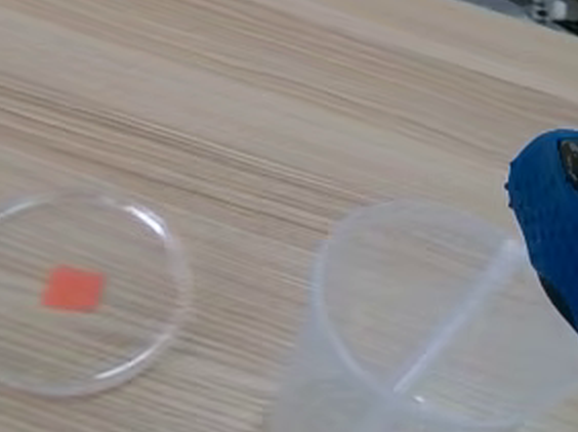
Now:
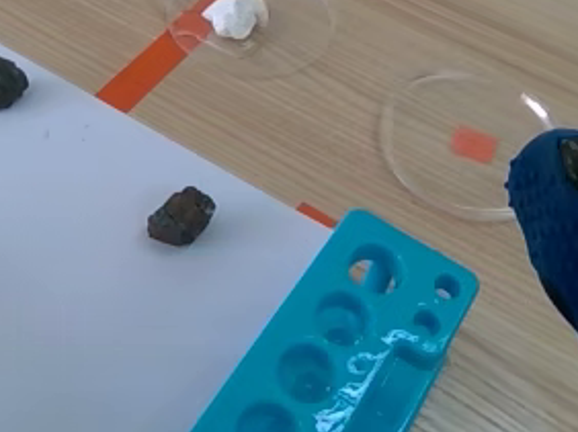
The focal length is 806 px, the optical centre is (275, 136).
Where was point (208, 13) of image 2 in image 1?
out of view
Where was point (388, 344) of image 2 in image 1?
out of view
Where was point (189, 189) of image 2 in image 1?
out of view
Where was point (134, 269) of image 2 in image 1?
out of view
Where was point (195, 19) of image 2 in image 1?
out of view
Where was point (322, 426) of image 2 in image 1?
out of view
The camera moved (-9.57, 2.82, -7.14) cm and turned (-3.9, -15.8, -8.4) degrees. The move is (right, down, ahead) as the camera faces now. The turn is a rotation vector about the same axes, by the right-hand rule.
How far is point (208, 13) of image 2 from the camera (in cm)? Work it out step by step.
Match in image 1: out of view, so can't triangulate
Depth ≈ 43.1 cm
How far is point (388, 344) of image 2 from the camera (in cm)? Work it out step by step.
Match in image 1: out of view, so can't triangulate
Depth ≈ 24.9 cm
